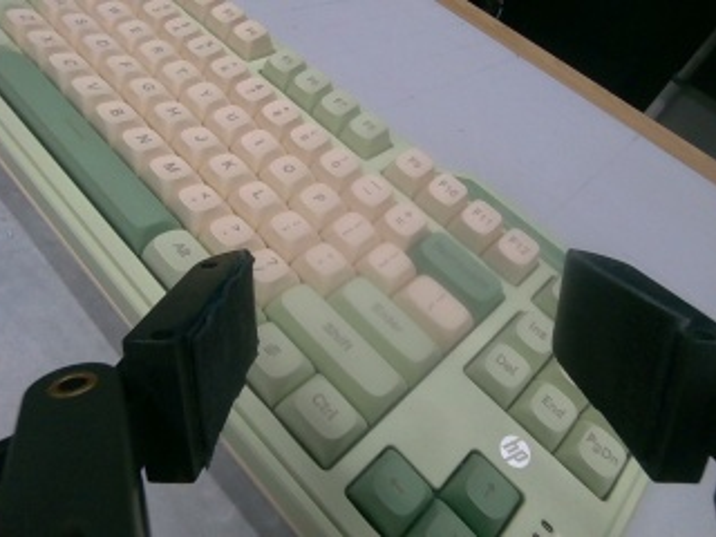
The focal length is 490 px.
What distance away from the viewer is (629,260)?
0.271 meters

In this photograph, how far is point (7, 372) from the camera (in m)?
0.152

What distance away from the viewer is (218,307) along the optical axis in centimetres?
7.9

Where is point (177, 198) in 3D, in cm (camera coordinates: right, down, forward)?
(-6.4, -2.5, 17.5)

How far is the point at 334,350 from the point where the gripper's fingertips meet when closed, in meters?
0.047

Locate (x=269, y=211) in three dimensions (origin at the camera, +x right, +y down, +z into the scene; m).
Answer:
(-0.033, -0.021, 0.183)

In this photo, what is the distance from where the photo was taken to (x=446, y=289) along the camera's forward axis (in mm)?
180

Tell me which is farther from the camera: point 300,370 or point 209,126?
point 209,126

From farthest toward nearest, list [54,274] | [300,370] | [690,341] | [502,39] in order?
[502,39], [54,274], [300,370], [690,341]

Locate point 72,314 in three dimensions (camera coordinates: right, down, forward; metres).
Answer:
(-0.098, 0.016, 0.169)

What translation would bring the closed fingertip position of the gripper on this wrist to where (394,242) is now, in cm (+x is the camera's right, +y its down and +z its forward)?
(0.3, -1.6, 7.7)

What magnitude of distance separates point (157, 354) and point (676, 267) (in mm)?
300

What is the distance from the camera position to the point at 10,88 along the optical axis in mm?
194

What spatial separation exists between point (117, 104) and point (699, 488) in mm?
279

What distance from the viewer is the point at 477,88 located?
352 millimetres

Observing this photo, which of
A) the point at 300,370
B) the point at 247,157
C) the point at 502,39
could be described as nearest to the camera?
the point at 300,370

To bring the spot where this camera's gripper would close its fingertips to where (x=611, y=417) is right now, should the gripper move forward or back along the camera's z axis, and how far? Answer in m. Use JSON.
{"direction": "back", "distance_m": 0.028}

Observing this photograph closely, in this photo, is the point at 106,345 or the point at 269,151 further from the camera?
the point at 269,151

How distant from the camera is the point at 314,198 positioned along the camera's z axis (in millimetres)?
190

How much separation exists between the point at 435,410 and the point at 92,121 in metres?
0.171

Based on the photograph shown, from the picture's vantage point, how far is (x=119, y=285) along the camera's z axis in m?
0.159

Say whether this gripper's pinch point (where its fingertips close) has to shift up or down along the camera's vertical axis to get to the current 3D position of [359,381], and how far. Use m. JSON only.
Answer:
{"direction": "down", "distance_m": 0.028}

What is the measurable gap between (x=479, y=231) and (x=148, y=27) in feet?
0.610

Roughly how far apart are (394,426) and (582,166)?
251mm

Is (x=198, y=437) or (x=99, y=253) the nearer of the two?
(x=198, y=437)

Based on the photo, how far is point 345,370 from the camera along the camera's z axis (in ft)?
0.486

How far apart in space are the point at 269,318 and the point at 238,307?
0.070 meters
